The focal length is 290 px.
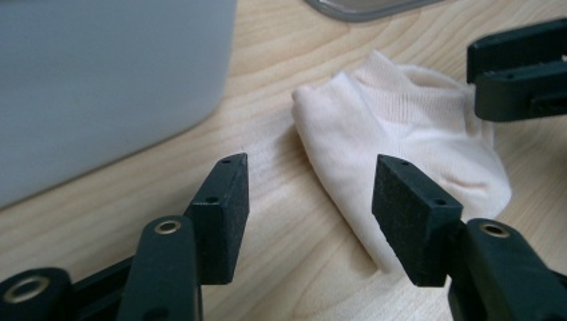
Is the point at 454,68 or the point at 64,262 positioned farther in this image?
the point at 454,68

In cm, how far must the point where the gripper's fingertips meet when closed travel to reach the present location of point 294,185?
2.1

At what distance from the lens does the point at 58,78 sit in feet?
0.236

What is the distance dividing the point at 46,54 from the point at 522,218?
0.208 metres

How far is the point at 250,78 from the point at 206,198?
109mm

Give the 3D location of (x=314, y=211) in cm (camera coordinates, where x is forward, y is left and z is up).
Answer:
(12.9, -1.4, -2.3)

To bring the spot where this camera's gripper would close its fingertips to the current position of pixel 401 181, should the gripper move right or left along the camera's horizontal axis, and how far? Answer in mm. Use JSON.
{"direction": "right", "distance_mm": 22}

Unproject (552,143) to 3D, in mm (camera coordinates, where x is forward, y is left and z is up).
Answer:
(193, -180, 11)

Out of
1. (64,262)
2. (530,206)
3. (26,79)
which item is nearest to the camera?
(26,79)

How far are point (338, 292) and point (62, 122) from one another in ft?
0.364

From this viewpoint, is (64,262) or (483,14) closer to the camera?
(64,262)

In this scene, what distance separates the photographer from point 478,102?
0.134 m

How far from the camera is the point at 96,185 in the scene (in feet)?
0.372

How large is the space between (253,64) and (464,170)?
0.392ft

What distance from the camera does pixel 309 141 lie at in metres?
0.115

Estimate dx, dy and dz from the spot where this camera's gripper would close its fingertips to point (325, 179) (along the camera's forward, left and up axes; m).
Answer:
(0.006, -0.008, 0.000)

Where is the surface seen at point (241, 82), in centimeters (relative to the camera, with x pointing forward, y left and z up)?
(15.8, 2.3, 4.3)

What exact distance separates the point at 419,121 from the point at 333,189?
0.056 metres

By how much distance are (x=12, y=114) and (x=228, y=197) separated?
0.059m

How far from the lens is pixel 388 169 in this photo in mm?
86

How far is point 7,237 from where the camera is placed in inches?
3.87

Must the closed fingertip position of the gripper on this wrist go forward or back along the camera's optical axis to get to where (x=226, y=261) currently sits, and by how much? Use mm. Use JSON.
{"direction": "back", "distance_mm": 48}

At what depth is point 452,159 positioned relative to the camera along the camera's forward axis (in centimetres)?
12.0

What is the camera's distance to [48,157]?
0.092 m

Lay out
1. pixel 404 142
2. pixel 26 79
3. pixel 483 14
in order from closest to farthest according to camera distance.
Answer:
pixel 26 79, pixel 404 142, pixel 483 14

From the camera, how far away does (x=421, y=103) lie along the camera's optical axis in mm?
140

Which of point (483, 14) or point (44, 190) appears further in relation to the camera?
point (483, 14)
